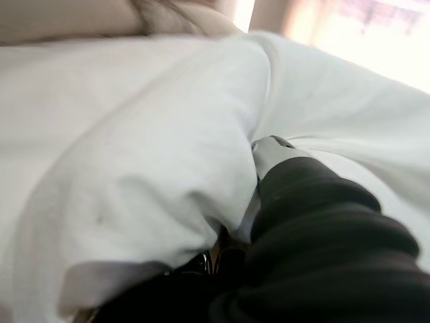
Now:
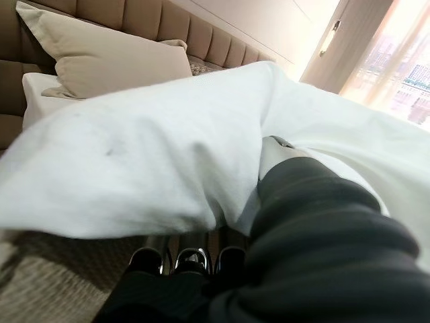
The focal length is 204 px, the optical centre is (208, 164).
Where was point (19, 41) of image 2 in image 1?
out of view
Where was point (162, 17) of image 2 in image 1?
out of view
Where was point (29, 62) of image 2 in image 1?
out of view
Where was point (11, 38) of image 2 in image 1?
out of view
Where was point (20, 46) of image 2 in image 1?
out of view
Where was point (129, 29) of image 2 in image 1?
out of view
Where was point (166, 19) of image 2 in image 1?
out of view
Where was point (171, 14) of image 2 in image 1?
out of view
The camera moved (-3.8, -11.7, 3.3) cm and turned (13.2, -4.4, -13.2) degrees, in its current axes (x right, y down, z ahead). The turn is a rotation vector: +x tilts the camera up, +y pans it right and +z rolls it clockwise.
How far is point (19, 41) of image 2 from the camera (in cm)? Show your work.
Same point in image 1: out of view, so can't triangulate
Estimated depth ≈ 69.7 cm
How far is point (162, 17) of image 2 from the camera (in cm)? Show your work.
Same point in image 1: out of view, so can't triangulate
Estimated depth ≈ 99.9 cm
